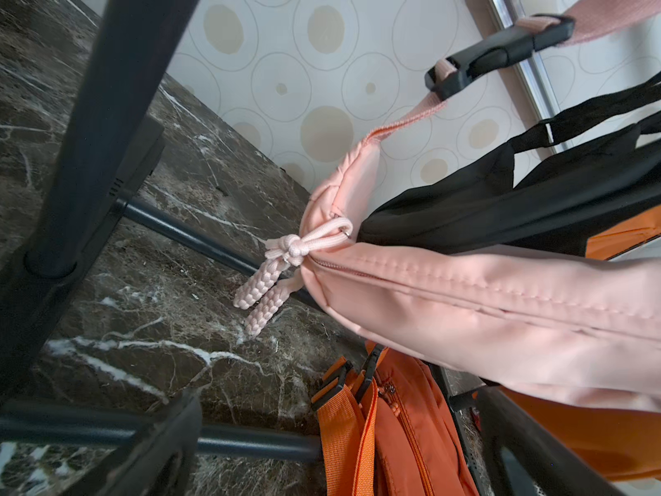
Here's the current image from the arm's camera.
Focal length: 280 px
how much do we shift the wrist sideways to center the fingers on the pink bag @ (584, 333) right by 0.11 metres
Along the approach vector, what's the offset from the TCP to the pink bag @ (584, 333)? 0.03 metres
